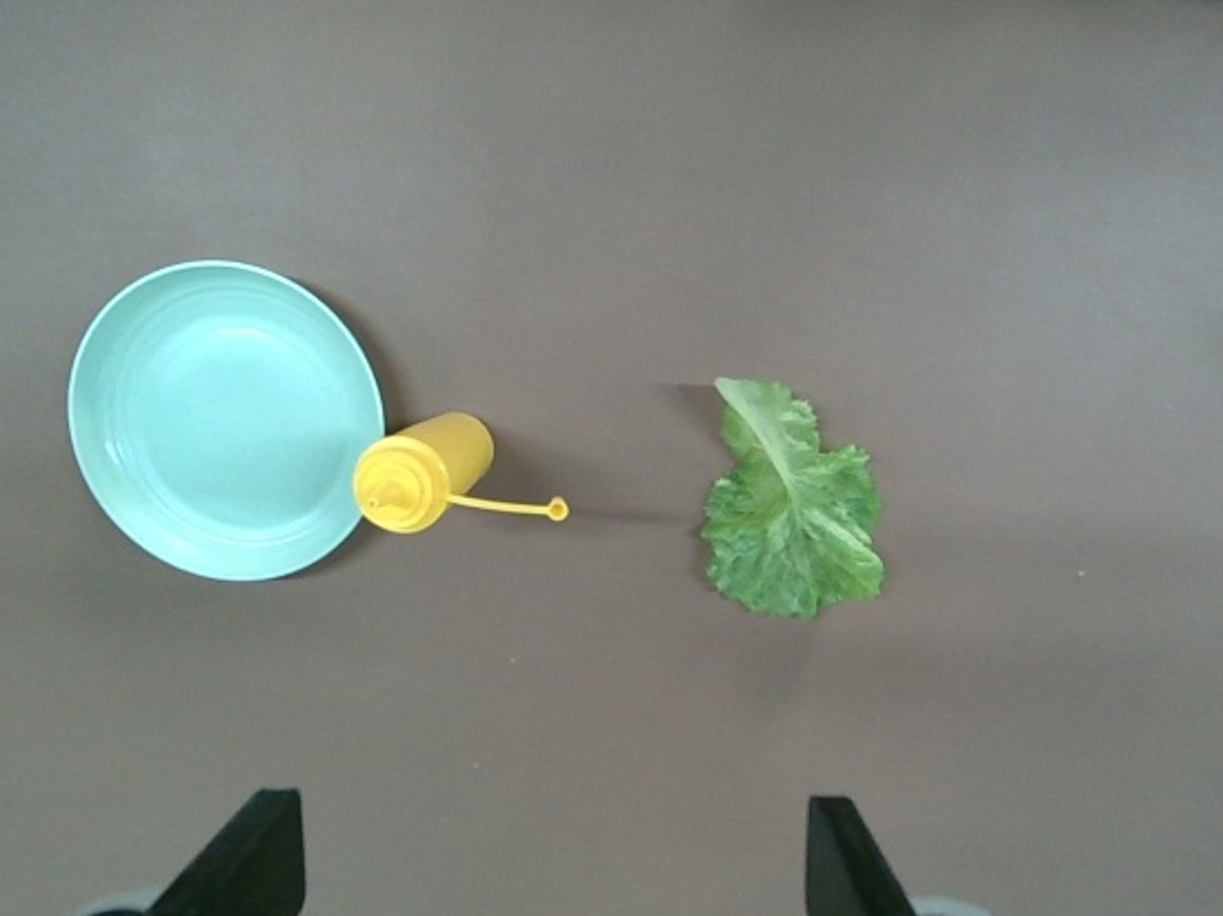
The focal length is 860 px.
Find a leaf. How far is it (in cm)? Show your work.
Position in the image: (788, 525)
Edge pixels: (787, 613), (802, 400)
Size in the image = √((802 - 787)² + (613 - 400)²) = 214 px
Real size ≈ 13.8 cm
Distance = focal length × real size / size in the image = 860 × 13.8 / 214 = 55.5 cm
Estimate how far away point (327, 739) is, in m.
0.60
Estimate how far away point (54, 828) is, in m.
0.62
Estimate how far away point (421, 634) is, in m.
0.58
